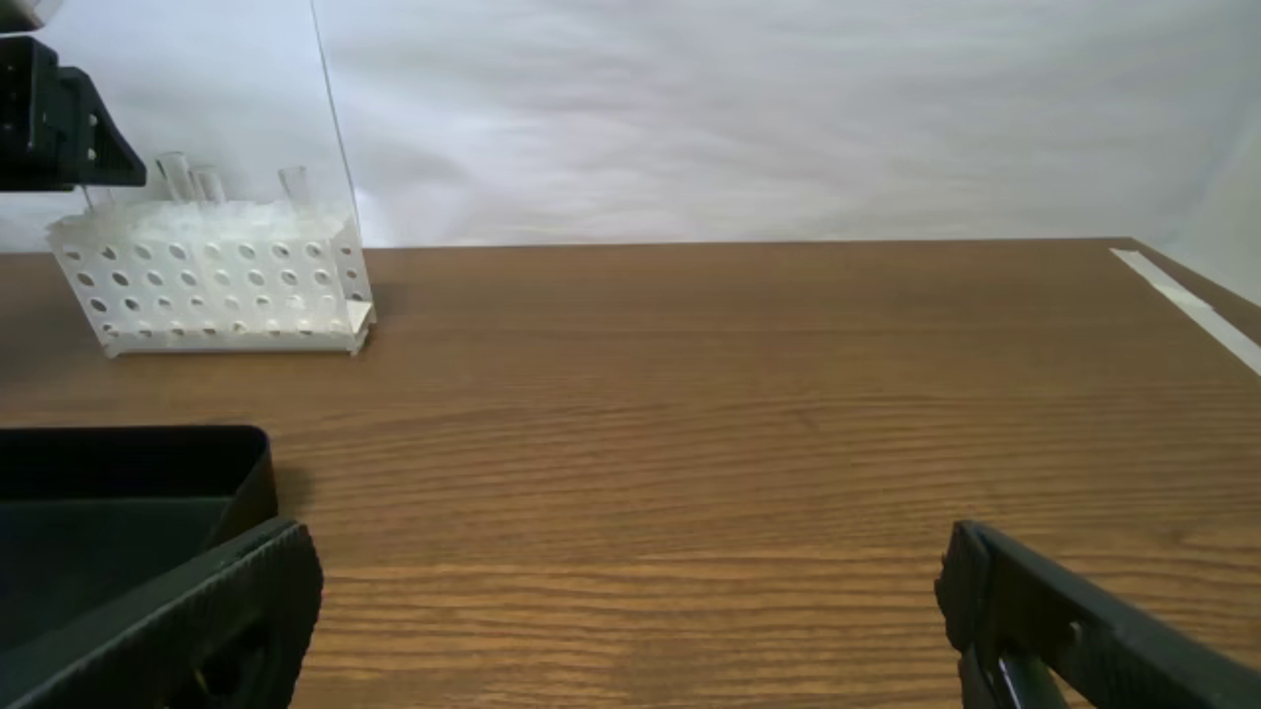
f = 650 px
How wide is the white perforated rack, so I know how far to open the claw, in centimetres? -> 9.8 cm.
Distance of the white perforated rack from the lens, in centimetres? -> 41.8 cm.
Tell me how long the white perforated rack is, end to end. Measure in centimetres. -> 18.7 cm.
